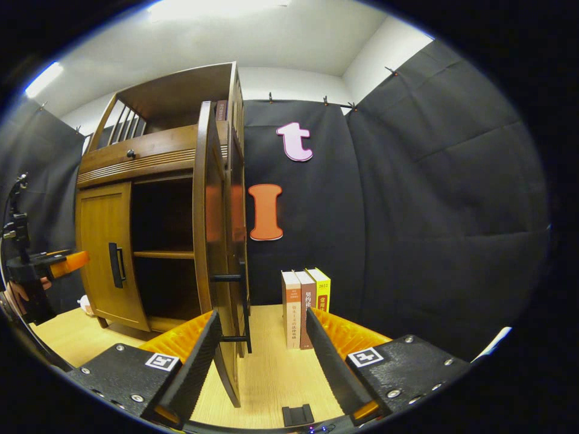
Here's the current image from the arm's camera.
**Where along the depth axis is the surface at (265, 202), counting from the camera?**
97.0 centimeters

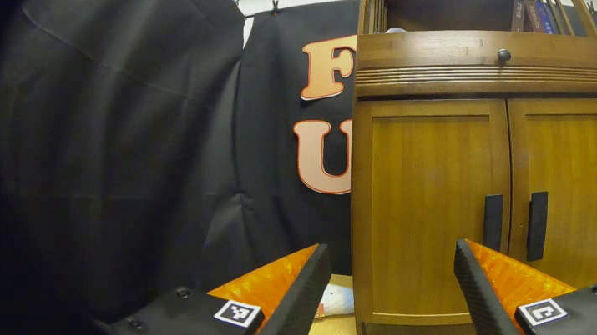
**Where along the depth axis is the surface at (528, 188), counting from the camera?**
31.8 centimeters

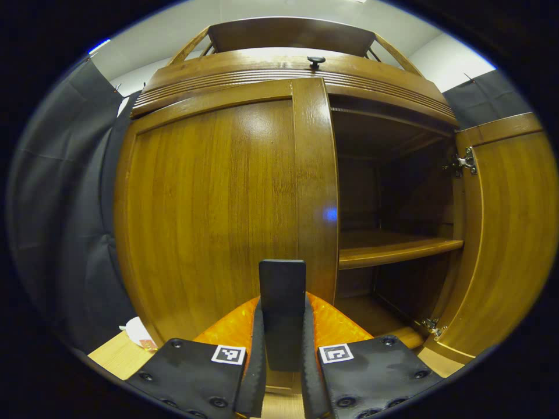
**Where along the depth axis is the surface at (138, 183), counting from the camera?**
19.0 centimeters

